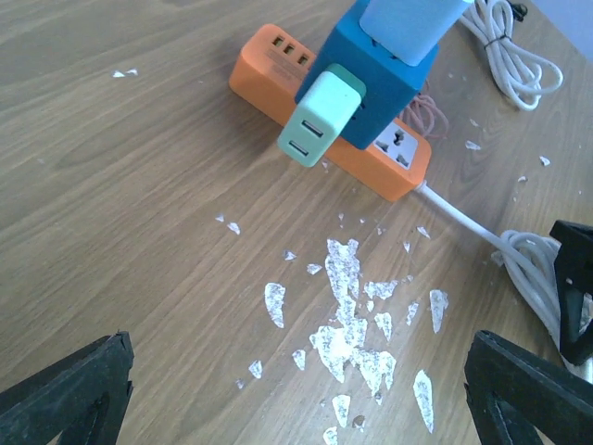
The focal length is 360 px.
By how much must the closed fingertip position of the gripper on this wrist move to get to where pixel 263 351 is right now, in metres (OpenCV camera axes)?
(-0.019, 0.037, 0.112)

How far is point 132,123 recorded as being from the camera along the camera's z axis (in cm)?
22.3

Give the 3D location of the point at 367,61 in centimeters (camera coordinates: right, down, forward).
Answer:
(3.9, -9.0, 19.7)

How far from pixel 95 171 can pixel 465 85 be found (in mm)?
385

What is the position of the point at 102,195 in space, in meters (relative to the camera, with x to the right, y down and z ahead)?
(-0.107, -0.017, 0.201)

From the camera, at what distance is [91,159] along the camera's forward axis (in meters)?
0.205

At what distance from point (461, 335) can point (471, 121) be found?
0.229 meters

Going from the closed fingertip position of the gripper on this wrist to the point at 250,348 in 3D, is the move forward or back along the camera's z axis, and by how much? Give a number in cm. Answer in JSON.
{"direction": "forward", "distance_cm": 10.9}

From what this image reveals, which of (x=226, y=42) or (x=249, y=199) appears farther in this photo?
(x=226, y=42)

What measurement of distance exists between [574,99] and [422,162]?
0.413 metres

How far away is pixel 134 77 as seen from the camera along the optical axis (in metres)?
0.235

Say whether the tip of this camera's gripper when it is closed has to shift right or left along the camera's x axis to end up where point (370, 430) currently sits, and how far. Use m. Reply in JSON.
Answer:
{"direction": "right", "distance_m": 0.044}

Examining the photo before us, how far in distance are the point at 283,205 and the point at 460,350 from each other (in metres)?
0.168

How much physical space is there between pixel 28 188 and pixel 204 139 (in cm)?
10.2

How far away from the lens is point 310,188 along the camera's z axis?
262 mm

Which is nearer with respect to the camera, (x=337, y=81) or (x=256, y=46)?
(x=337, y=81)

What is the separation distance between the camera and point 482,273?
1.000 ft

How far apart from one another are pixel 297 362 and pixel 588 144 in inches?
20.21

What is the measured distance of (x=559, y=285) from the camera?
0.279 meters

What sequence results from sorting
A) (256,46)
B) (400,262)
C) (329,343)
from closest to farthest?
(329,343)
(256,46)
(400,262)

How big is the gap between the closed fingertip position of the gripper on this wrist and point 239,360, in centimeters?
11.6

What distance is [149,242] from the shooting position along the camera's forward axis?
20.2 cm

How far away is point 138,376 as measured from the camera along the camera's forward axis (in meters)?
0.177

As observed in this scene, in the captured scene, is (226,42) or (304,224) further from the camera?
(226,42)

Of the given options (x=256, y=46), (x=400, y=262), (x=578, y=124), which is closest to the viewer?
(x=256, y=46)

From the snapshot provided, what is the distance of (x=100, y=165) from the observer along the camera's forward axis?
0.206m

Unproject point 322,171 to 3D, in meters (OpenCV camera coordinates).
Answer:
(0.021, -0.041, 0.272)
